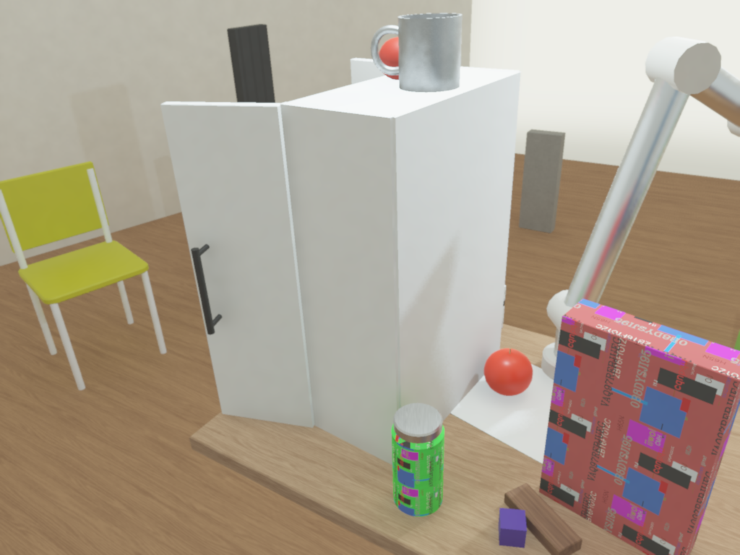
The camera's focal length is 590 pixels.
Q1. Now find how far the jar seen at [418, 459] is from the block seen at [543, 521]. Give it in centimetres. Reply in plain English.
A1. The block seen at [543, 521] and the jar seen at [418, 459] are 18.3cm apart.

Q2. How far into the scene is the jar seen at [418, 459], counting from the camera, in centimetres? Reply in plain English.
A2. The distance between the lens and the jar seen at [418, 459] is 73.3cm.

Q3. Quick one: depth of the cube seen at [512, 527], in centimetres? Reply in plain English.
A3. Looking through the camera, the cube seen at [512, 527] is about 73.0cm away.

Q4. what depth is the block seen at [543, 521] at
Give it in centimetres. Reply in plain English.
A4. The block seen at [543, 521] lies at roughly 75.0cm from the camera.

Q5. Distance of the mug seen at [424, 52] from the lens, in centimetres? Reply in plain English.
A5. The mug seen at [424, 52] sits 72.2cm from the camera.

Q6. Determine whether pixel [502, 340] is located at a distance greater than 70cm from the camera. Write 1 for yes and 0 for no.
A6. 1

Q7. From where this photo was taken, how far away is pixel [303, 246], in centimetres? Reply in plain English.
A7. From the lens, pixel [303, 246] is about 79.4cm away.

